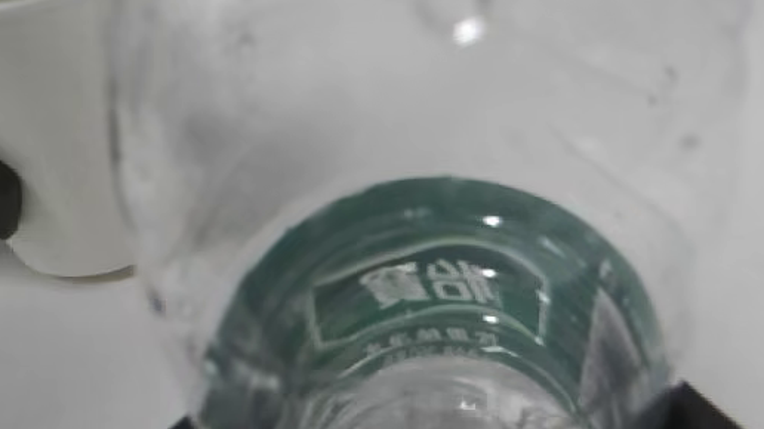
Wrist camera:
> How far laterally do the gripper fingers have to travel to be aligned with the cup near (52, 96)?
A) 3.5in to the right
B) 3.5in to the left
B
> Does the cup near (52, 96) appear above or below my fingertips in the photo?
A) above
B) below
A
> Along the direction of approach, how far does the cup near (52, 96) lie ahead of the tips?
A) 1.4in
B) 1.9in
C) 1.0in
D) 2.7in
D
